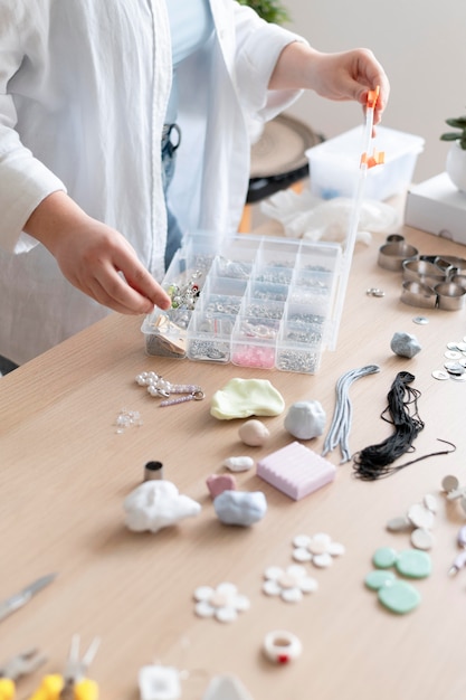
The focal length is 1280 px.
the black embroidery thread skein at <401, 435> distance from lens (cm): 115.1
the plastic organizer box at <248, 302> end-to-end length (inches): 7.6
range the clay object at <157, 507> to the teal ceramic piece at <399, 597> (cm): 20.6
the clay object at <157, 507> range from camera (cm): 103.8
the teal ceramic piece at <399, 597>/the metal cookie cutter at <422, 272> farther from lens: metal cookie cutter
